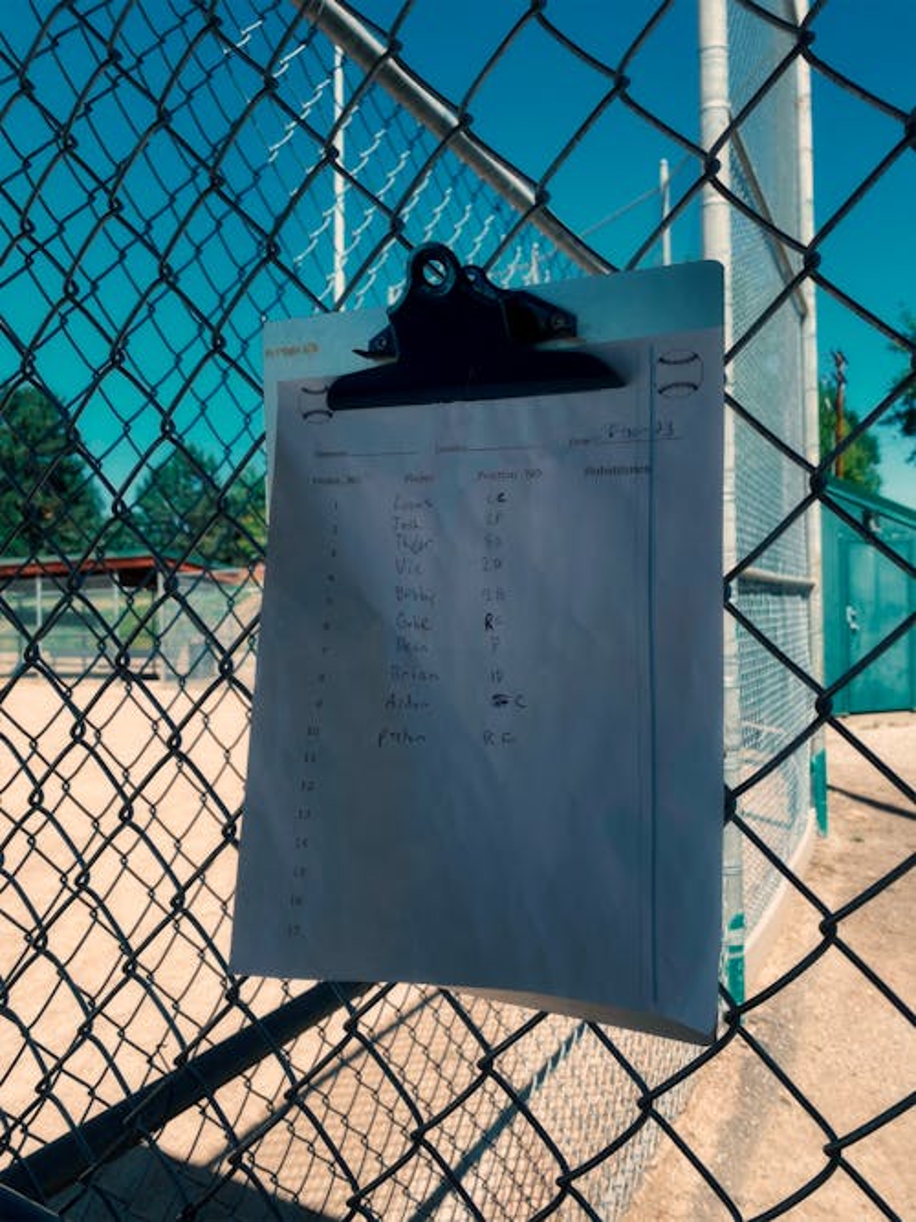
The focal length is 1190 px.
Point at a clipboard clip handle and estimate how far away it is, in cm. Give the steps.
Location: (468, 341)
Edge pixels: (358, 352), (614, 370)
Size in the image = √((614 - 358)² + (370 - 352)²) = 257 px
Actual size ≈ 11.6 cm
Distance = focal length × actual size / size in the image = 1190 × 11.6 / 257 = 53.7 cm
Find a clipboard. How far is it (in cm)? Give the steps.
Location: (497, 647)
Edge pixels: (486, 993), (502, 290)
Size in the image = √((502 - 486)² + (993 - 290)²) = 703 px
Actual size ≈ 31.5 cm
Distance = focal length × actual size / size in the image = 1190 × 31.5 / 703 = 53.3 cm
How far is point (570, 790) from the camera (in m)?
0.52
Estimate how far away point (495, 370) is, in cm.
53.5
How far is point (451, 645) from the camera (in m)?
0.54
